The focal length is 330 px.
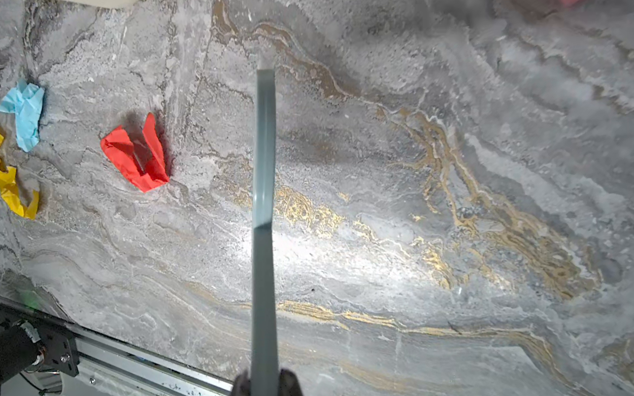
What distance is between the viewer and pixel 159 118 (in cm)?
29.4

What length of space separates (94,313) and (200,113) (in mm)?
313

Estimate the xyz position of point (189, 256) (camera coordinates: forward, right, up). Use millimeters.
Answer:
(323, -133, -56)

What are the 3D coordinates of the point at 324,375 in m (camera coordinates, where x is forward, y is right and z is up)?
(0.307, 0.004, -0.153)

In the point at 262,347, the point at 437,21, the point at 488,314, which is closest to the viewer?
the point at 262,347

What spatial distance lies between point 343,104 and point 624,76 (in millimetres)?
146

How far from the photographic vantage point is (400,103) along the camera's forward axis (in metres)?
0.23

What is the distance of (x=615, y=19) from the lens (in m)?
0.20

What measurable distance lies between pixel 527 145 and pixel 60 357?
594 millimetres

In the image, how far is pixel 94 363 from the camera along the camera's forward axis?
16.53 inches

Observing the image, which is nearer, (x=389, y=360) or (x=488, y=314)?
(x=488, y=314)

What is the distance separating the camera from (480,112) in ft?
0.73

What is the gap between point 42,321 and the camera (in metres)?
0.44

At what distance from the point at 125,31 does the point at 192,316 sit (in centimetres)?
27.4

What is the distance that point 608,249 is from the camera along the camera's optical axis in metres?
0.22

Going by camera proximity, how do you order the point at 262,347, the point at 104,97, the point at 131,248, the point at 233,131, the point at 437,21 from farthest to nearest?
the point at 131,248, the point at 104,97, the point at 233,131, the point at 437,21, the point at 262,347

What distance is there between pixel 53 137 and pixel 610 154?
48.7 cm

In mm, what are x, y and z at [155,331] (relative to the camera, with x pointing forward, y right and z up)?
(366, -194, -150)

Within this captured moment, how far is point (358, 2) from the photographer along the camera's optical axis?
0.23 m

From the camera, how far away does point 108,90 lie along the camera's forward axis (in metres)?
0.30

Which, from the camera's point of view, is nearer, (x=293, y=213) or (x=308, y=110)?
(x=308, y=110)

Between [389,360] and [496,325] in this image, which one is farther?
[389,360]

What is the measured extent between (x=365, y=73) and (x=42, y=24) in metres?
0.34
